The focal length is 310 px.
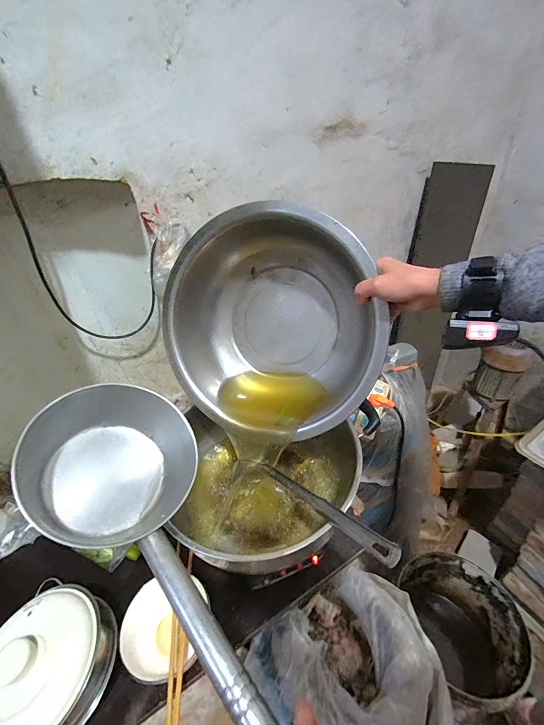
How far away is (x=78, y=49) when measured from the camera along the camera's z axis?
52.4 cm

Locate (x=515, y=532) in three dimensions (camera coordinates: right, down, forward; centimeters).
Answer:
(87.2, 61.0, 110.9)

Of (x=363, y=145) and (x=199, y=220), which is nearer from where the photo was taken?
(x=199, y=220)

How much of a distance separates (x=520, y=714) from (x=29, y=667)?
122.6cm

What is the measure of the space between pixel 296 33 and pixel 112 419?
89.0cm

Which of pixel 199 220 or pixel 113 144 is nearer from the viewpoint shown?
pixel 113 144

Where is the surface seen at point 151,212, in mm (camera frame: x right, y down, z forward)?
(-264, -330, 679)

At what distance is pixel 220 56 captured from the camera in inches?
24.89

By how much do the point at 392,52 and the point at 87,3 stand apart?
717 millimetres

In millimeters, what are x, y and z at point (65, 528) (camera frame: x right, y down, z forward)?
(-222, 179, 334)

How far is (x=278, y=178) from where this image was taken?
31.78 inches

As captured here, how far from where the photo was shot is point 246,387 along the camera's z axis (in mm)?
591

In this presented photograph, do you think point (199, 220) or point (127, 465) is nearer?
point (127, 465)

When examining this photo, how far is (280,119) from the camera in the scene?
0.734 m

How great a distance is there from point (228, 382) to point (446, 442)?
1.117m

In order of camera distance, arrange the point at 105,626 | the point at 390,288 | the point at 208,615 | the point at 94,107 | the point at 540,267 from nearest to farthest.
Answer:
the point at 208,615
the point at 540,267
the point at 390,288
the point at 105,626
the point at 94,107

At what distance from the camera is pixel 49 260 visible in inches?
24.97

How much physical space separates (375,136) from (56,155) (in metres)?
0.799

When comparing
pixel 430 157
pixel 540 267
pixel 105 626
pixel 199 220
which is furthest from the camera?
pixel 430 157

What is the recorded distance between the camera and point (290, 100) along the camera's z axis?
2.379 ft

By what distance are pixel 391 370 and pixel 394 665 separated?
0.638 m

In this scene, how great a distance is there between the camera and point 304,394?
0.554m

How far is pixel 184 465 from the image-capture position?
36.9cm
